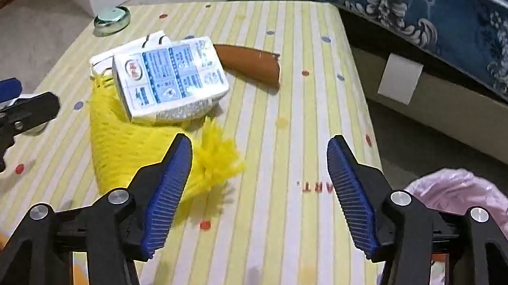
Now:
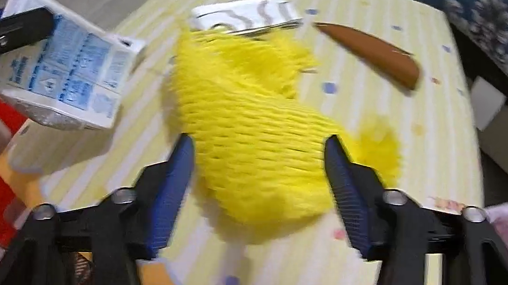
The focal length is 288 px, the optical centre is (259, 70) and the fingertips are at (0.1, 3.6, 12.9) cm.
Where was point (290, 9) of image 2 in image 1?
[166, 41]
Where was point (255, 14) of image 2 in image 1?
[137, 53]
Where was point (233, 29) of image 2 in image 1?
[118, 70]
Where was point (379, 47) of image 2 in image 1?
[247, 56]
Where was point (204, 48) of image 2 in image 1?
[99, 92]
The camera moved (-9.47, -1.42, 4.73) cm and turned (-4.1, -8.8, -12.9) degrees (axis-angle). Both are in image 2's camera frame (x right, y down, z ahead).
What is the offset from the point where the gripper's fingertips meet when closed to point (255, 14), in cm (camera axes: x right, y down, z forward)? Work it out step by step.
Same point in image 1: (137, 53)
Lens distortion: too large to triangulate
Estimated depth ≈ 35.0 cm
Right of the camera = (x - centre x) * depth / focal length = (255 - 259) * 35.0 / 288 = -0.5 cm
Down from the camera = (y - centre y) * depth / focal length = (14 - 70) * 35.0 / 288 = -6.8 cm
Offset = (right, down, depth) - fingertips = (-0.5, -6.8, 35.0) - (0.1, 3.6, 12.9) = (-0.6, -10.4, 22.1) cm
Between the fingers? no
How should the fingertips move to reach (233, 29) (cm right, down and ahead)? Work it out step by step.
Same point in image 1: (118, 70)
Lens distortion: too large to triangulate
Estimated depth ≈ 32.5 cm
Right of the camera ≈ -3.0 cm
Down from the camera ≈ -4.8 cm
Offset = (right, down, depth) - fingertips = (-3.0, -4.8, 32.5) - (0.1, 3.6, 12.9) = (-3.1, -8.4, 19.6) cm
Between the fingers? no
